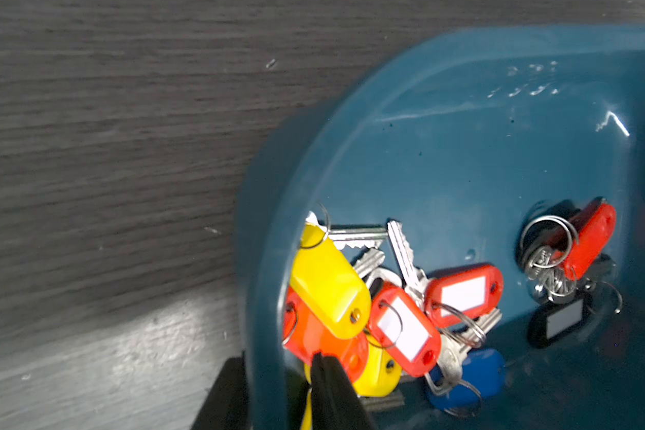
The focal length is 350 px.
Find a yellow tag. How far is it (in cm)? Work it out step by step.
Position in the image: (326, 283)
Endpoints: (304, 301), (350, 264)
Span in the image = sqrt((350 - 304)^2 + (301 - 264)^2) = 59 px
Real span: about 2.0 cm
Distance = focal length * real span / span in the image = 350 * 2.0 / 59 = 11.9 cm
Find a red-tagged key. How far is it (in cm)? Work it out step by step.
Position in the image: (402, 328)
Endpoints: (384, 348), (421, 312)
Span in the image = sqrt((421 - 384)^2 + (348 - 312)^2) = 52 px
Real span: about 1.9 cm
Distance = focal length * real span / span in the image = 350 * 1.9 / 52 = 12.8 cm
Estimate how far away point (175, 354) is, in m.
0.12
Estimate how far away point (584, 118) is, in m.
0.17
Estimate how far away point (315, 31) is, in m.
0.12
